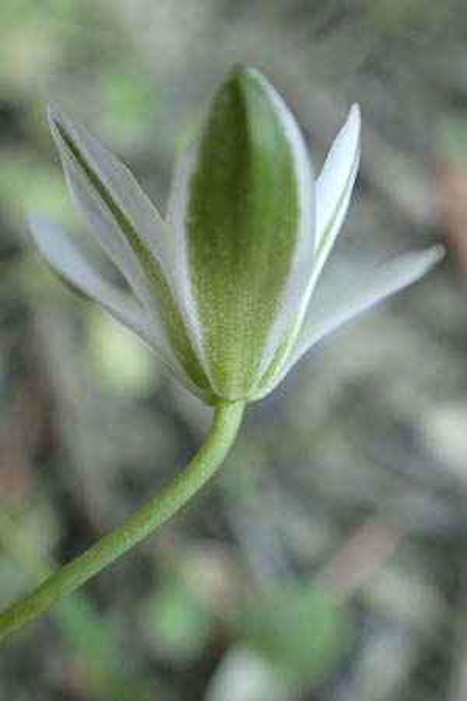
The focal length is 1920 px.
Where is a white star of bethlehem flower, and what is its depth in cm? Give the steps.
Pixel: (221, 243)
Edge pixels: (28, 215), (414, 281)
Span in pixels = √((414 - 28)² + (281 - 215)²) = 392 px
Physical span ≈ 2.4 cm
Distance = focal length × physical span / span in pixels = 1920 × 2.4 / 392 = 11.8 cm
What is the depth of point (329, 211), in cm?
12.3
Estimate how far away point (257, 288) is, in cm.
11.7
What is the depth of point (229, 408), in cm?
12.2
